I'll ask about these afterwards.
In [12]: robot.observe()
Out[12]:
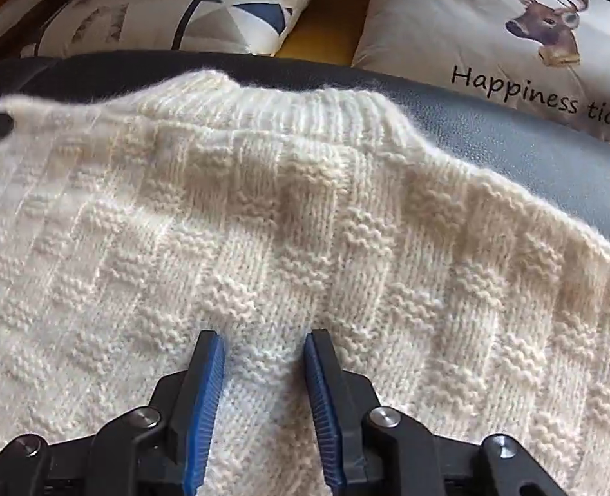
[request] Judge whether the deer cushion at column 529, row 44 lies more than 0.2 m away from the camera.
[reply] yes
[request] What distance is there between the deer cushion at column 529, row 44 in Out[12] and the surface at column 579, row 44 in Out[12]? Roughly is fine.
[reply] Taking depth into account, the deer cushion at column 529, row 44 in Out[12] and the surface at column 579, row 44 in Out[12] are 0.08 m apart.
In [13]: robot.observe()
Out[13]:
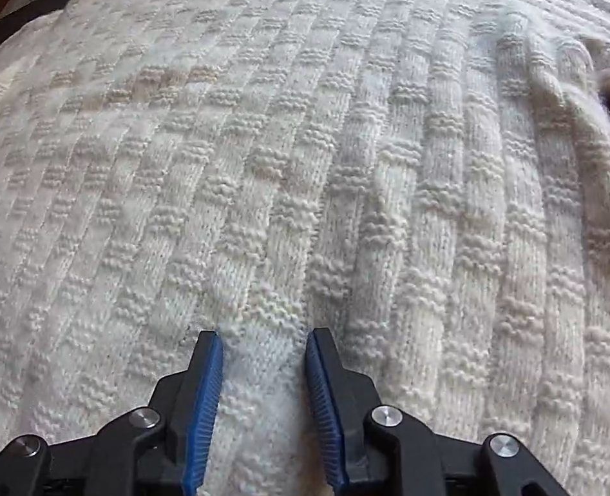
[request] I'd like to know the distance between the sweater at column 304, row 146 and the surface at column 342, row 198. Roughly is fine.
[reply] The sweater at column 304, row 146 and the surface at column 342, row 198 sit about 0.03 m from each other.
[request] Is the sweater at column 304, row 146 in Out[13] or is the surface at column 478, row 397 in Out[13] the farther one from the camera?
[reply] Between the sweater at column 304, row 146 in Out[13] and the surface at column 478, row 397 in Out[13], the more distant from the lens is the sweater at column 304, row 146 in Out[13].
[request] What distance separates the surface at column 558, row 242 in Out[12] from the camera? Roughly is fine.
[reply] The range from the camera to the surface at column 558, row 242 in Out[12] is 0.12 m.
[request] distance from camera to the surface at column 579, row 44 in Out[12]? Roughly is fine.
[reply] In camera coordinates, the surface at column 579, row 44 in Out[12] has a depth of 0.35 m.
